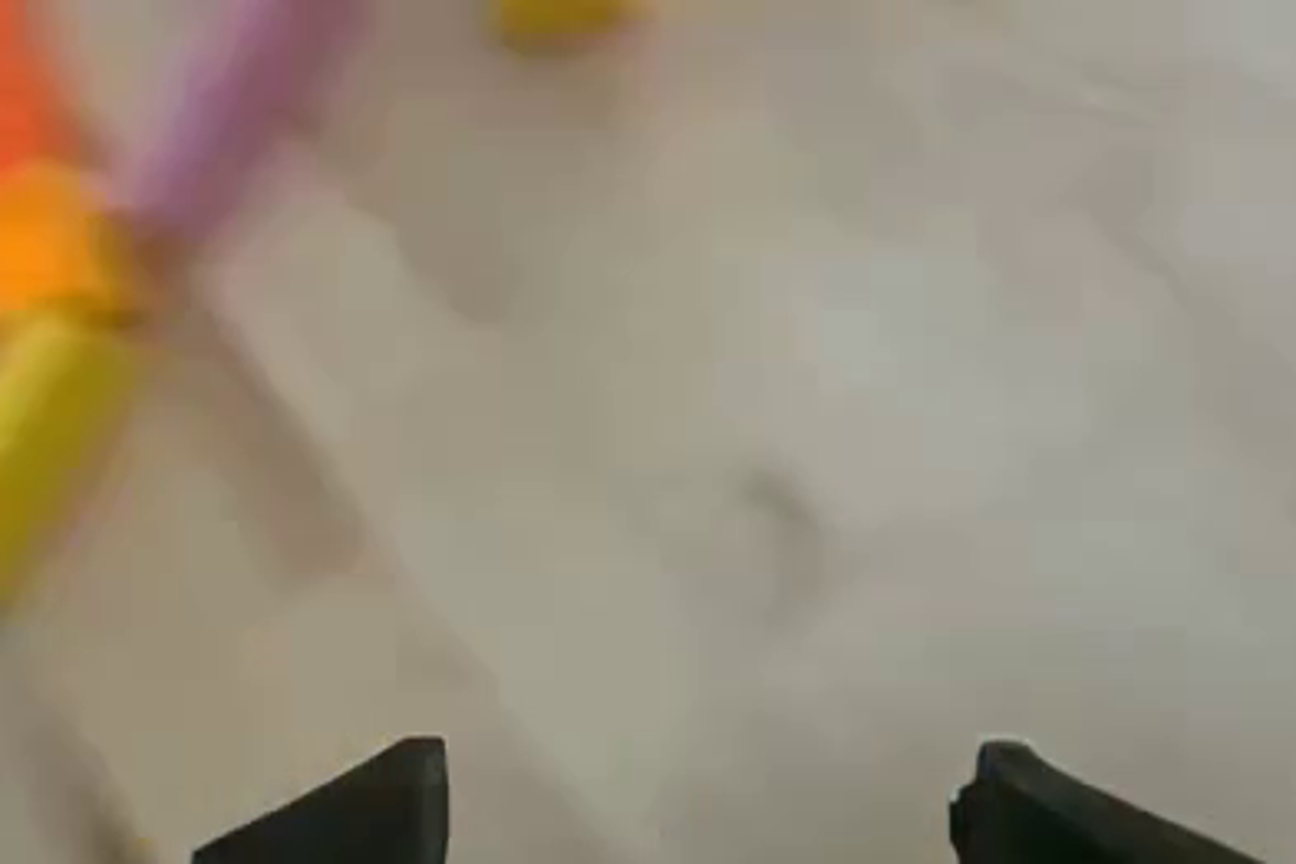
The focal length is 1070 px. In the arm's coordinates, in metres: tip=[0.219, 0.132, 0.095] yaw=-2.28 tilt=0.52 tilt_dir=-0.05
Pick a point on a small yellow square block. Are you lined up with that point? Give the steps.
Small yellow square block: at (37, 245)
Going straight down, the gripper lands at: (839, 710)
Error right in the image ≈ -0.179 m
Error up in the image ≈ 0.103 m
Image right, in the arm's axes = (cos(yaw), sin(yaw)) = (cos(-2.28), sin(-2.28)) = (-0.651, -0.759)
Image up, in the arm's axes = (-sin(yaw), cos(yaw)) = (0.759, -0.651)
Move = error right × image right + error up × image up = -0.179 × (-0.651, -0.759) + 0.103 × (0.759, -0.651) = (0.195, 0.069) m
Target = tip + move = (0.219, 0.132) + (0.195, 0.069) = (0.414, 0.201) m
Length of the move = √(0.195² + 0.069²) = 0.207 m
Lined up (within 0.02 m)? 0.207 ≥ 0.02, so no
